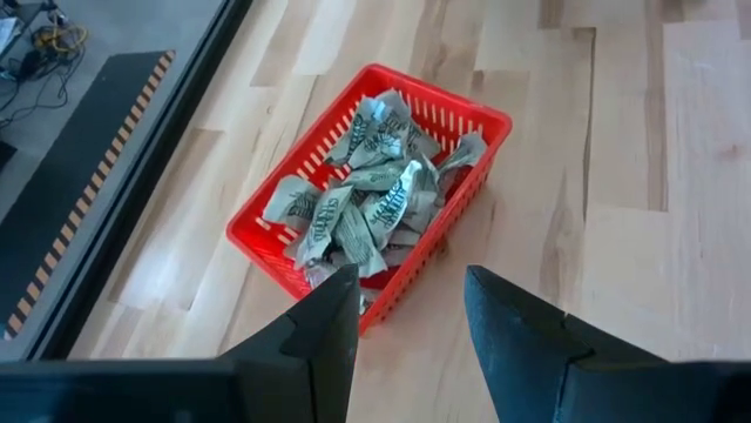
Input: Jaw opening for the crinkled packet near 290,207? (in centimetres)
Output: About 2.9 cm.
